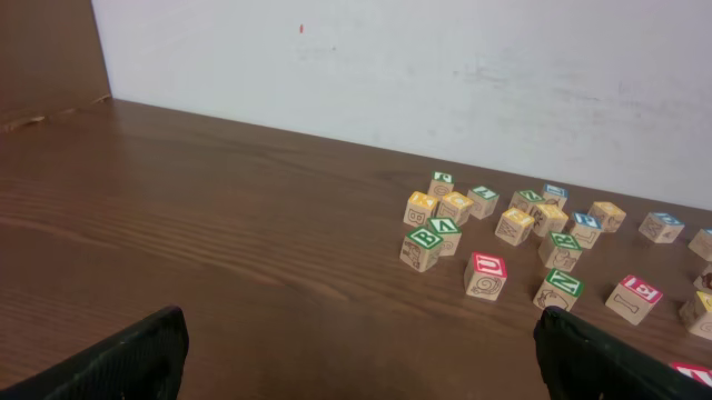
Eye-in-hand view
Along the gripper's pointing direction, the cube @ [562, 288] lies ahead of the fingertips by 188 mm.
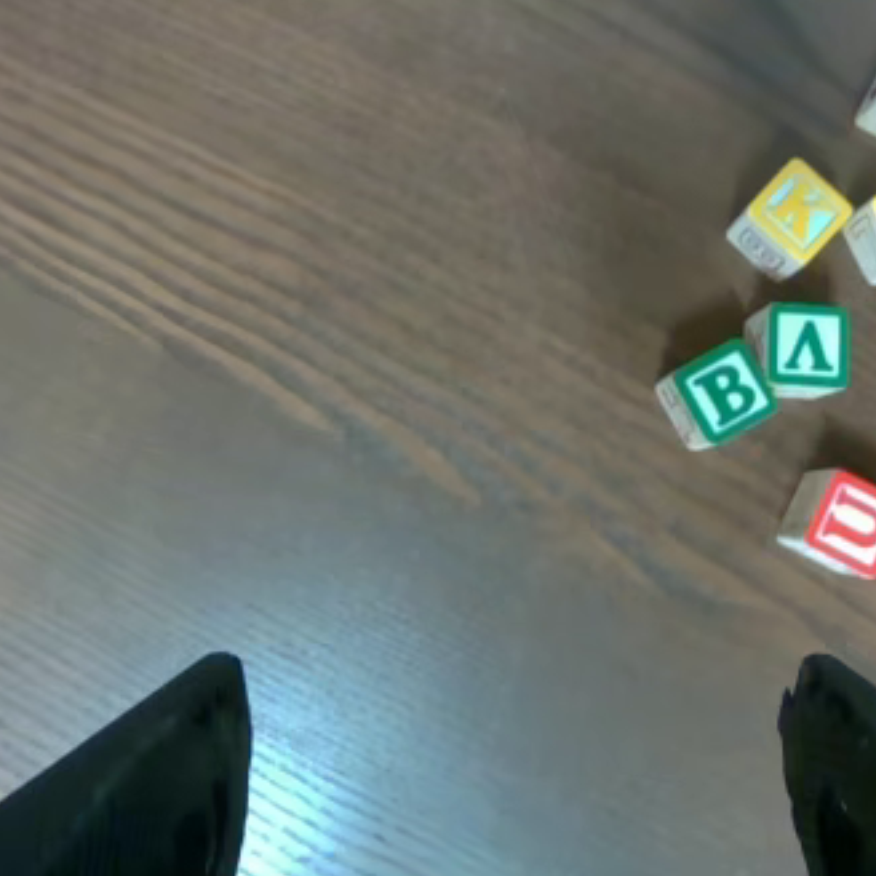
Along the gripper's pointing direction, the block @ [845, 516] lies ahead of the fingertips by 188 mm.
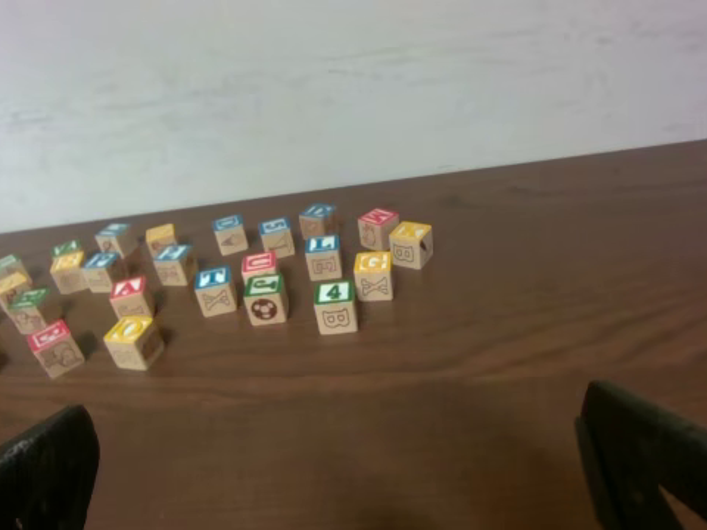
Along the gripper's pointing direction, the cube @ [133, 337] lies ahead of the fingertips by 234 mm.
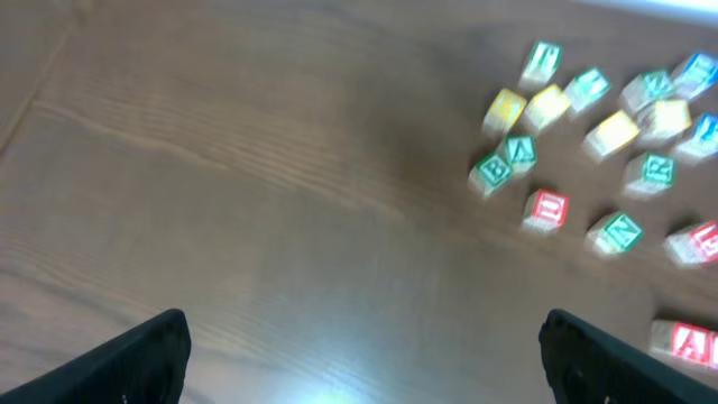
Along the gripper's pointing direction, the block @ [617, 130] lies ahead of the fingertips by 299 mm.
